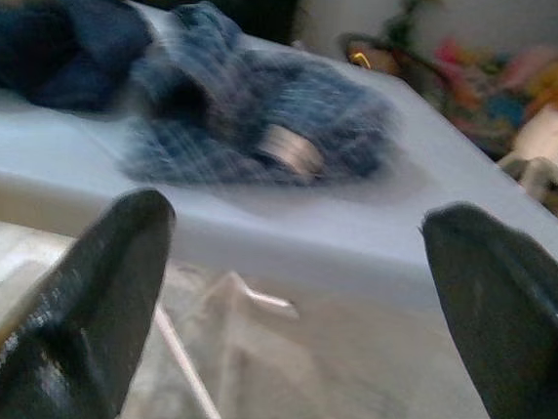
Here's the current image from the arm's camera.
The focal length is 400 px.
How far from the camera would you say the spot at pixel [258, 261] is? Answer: The camera sees the spot at pixel [258, 261] at a depth of 10.8 in.
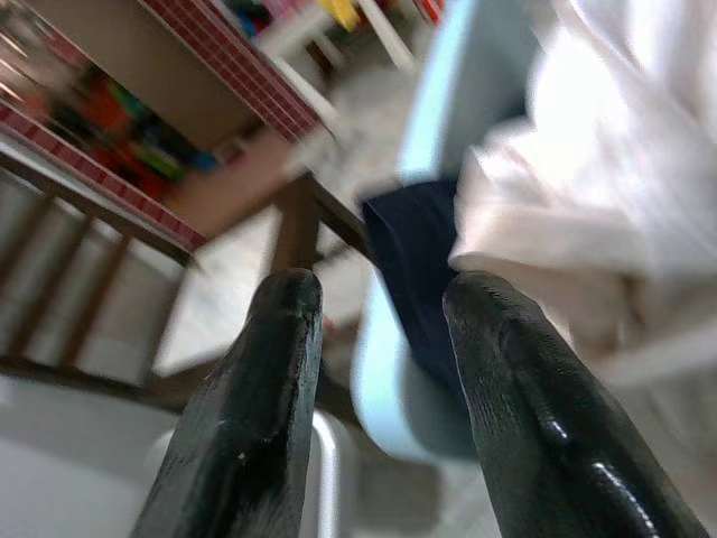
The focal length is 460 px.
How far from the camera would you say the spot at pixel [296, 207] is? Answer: The camera sees the spot at pixel [296, 207] at a depth of 33.7 in.
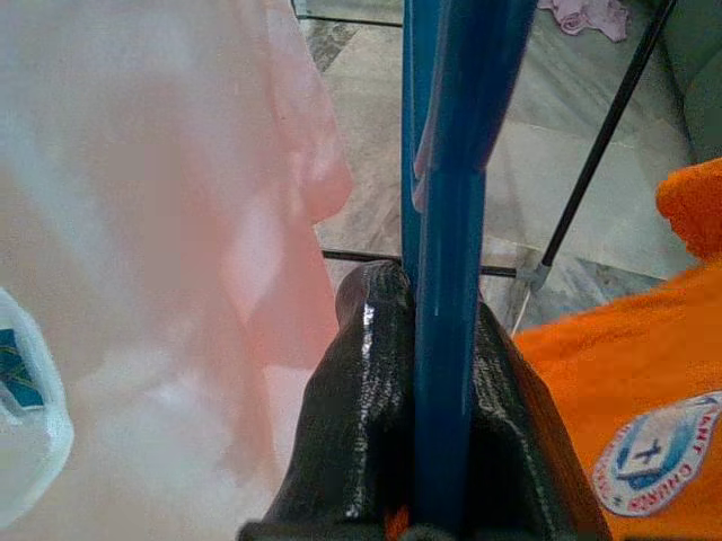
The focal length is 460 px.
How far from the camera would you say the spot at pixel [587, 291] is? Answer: The camera sees the spot at pixel [587, 291] at a depth of 34.3 in.
